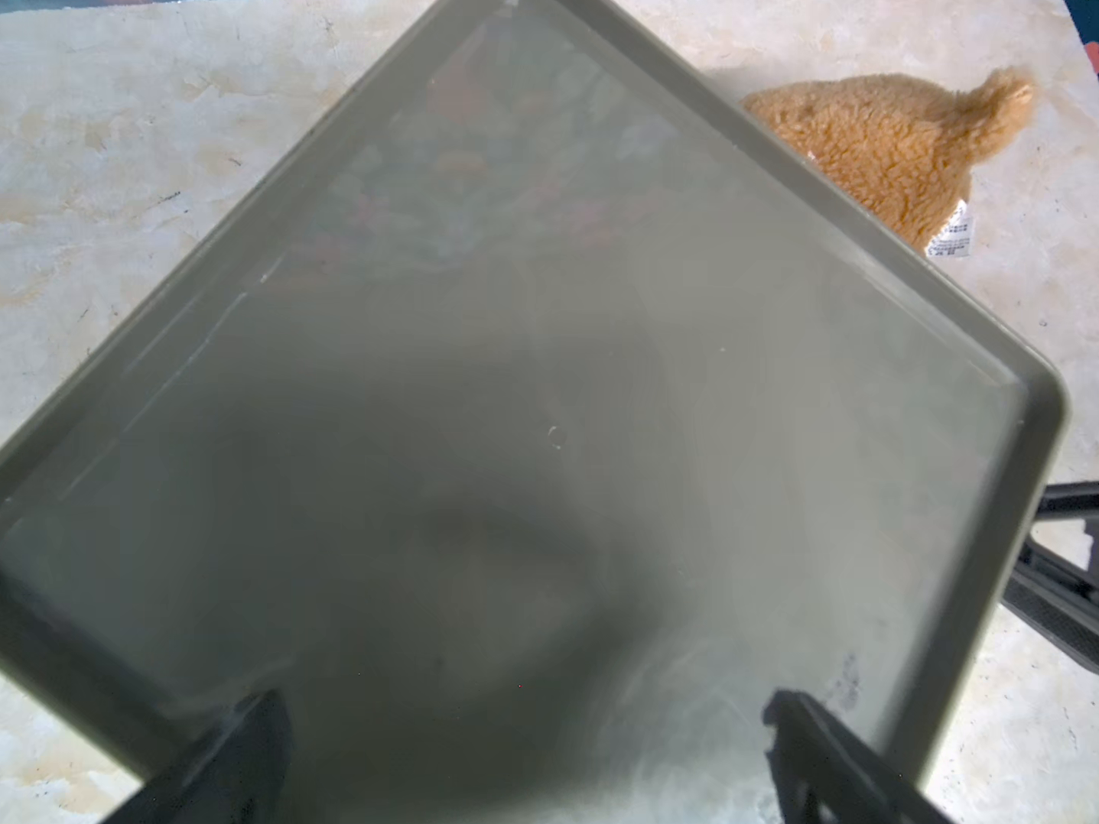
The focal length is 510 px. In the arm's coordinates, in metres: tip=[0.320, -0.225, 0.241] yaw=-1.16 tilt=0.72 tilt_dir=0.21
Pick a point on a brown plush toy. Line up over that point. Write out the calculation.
Brown plush toy: pixel (894, 134)
Where the gripper would land: (523, 693)
Error right in the picture ≈ 0.192 m
Error up in the picture ≈ 0.215 m
Picture right, in the arm's axes = (cos(yaw), sin(yaw)) = (cos(-1.16), sin(-1.16)) = (0.399, -0.917)
Picture up, in the arm's axes = (-sin(yaw), cos(yaw)) = (0.917, 0.399)
Move = error right · picture right + error up · picture up = 0.192 · (0.399, -0.917) + 0.215 · (0.917, 0.399) = (0.274, -0.090) m
Goal = tip + move = (0.320, -0.225) + (0.274, -0.090) = (0.594, -0.315) m
Distance to move = √(0.274² + (-0.090)²) = 0.288 m
Lined up already (within 0.02 m)? 0.288 ≥ 0.02, so no
